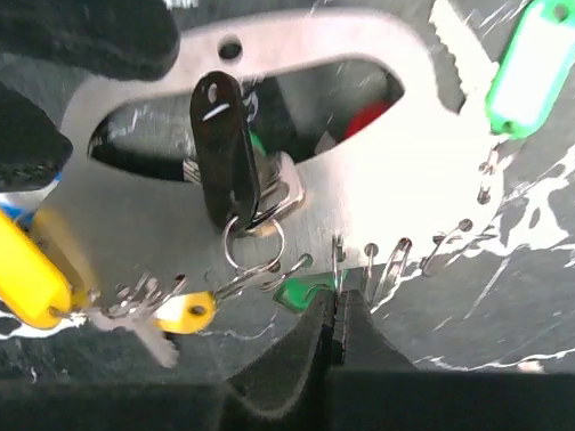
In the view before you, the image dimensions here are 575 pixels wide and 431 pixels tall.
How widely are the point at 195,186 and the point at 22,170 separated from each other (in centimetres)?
8.1

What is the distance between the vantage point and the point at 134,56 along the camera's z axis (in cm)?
7.0

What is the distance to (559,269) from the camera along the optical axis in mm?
182

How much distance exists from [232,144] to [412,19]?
0.237 feet

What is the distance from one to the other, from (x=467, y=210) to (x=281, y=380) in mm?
90

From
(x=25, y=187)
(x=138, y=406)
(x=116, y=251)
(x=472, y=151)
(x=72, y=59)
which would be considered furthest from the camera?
(x=116, y=251)

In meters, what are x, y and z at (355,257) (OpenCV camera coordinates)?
(0.021, 0.013, 0.153)

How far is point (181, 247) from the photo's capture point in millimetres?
169

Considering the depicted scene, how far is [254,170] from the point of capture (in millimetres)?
148

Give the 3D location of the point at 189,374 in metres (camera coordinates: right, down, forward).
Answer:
(-0.040, 0.067, 0.212)

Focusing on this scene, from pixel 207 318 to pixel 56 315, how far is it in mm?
49

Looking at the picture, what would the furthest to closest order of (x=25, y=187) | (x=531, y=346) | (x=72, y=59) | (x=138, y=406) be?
1. (x=531, y=346)
2. (x=25, y=187)
3. (x=72, y=59)
4. (x=138, y=406)

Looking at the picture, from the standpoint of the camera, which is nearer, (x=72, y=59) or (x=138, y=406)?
(x=138, y=406)

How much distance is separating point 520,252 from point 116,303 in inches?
5.80

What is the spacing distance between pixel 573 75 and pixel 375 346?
0.421 feet

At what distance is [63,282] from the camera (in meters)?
0.167

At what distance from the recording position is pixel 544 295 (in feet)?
0.609

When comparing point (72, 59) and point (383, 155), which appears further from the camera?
point (383, 155)

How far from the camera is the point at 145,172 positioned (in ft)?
0.610

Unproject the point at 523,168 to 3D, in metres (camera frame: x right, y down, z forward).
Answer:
(0.086, -0.018, 0.171)

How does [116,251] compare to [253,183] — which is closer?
[253,183]

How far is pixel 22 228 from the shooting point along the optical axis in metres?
0.174

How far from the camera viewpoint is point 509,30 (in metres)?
0.158
